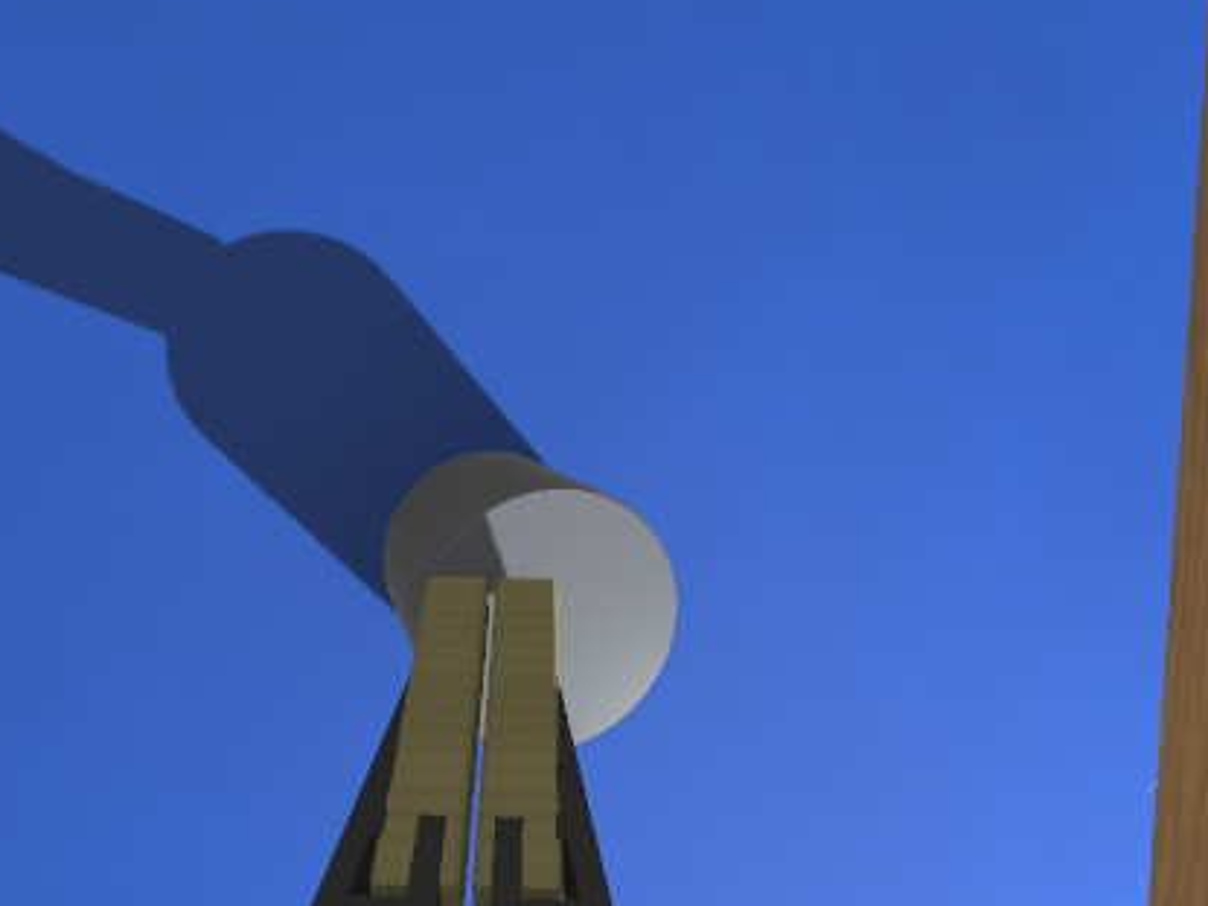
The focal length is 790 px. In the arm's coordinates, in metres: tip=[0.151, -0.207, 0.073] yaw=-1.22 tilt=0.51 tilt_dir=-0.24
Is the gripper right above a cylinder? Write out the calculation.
Cylinder: at (542, 540)
Spot straight below the gripper: (484, 592)
Gap right in the image ≈ 0.008 m
Gap up in the image ≈ 0.007 m
Image right, in the arm's axes = (cos(yaw), sin(yaw)) = (cos(-1.22), sin(-1.22)) = (0.344, -0.939)
Image up, in the arm's axes = (-sin(yaw), cos(yaw)) = (0.939, 0.344)
Move = gap right × image right + gap up × image up = 0.008 × (0.344, -0.939) + 0.007 × (0.939, 0.344) = (0.009, -0.005) m
Target = tip + move = (0.151, -0.207) + (0.009, -0.005) = (0.160, -0.212) m
Distance to move = √(0.009² + (-0.005)²) = 0.010 m
Lined up (within 0.02 m)? 0.010 < 0.02, so yes
